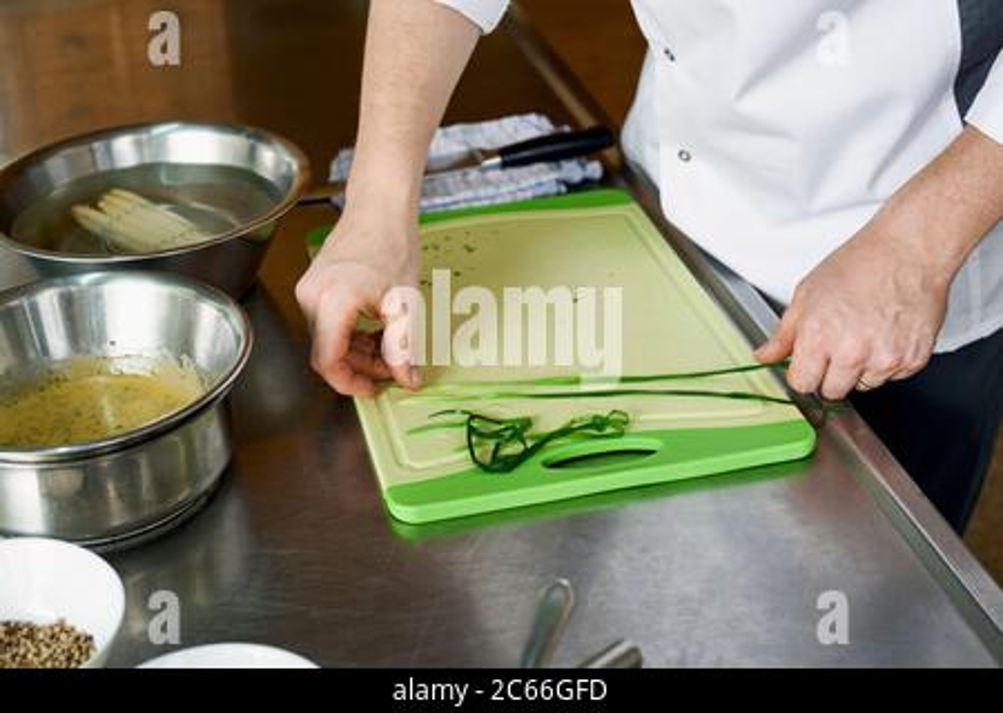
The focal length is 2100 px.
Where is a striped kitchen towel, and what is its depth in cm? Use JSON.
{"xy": [487, 179], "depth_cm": 165.0}
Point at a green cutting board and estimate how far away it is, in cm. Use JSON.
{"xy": [647, 350], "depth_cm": 142.6}
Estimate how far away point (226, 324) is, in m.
1.33
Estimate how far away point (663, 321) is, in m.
1.46
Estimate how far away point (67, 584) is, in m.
1.20
